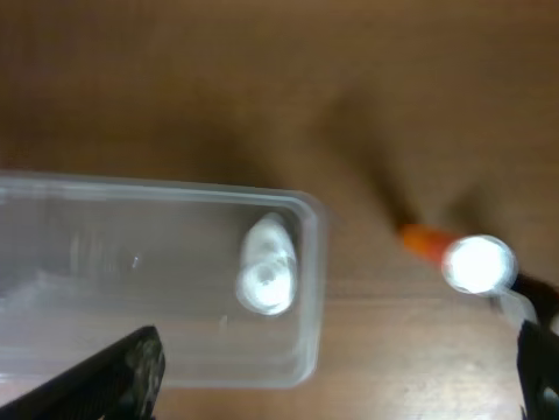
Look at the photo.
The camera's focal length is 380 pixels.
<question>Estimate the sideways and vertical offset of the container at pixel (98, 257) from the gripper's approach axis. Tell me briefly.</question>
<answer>Move 20.9 cm left and 11.1 cm down.</answer>
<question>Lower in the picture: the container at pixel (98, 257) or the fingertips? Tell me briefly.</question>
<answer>The fingertips are lower in the picture.</answer>
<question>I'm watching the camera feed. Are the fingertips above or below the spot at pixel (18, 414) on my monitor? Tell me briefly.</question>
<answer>The fingertips appear above the spot at pixel (18, 414) in the photo.</answer>
